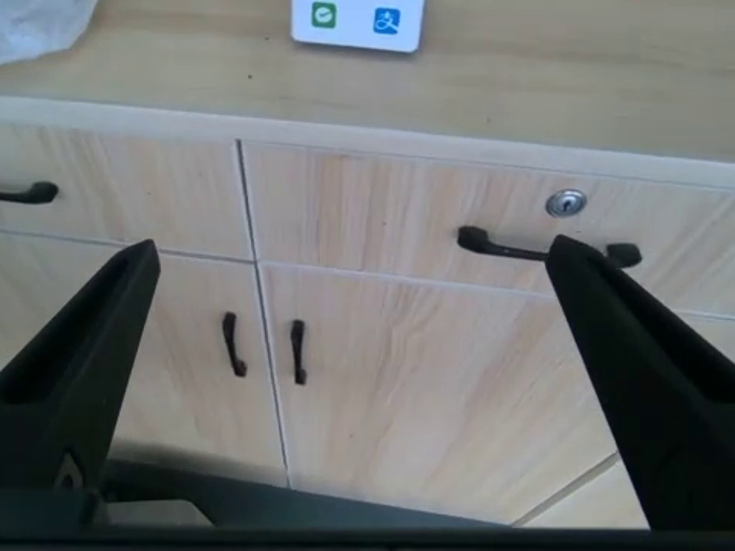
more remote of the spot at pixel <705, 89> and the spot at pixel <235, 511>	The spot at pixel <235, 511>.
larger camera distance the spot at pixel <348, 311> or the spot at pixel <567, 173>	The spot at pixel <348, 311>.
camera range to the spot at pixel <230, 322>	20.4 in.
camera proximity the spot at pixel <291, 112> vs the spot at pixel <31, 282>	The spot at pixel <291, 112>.
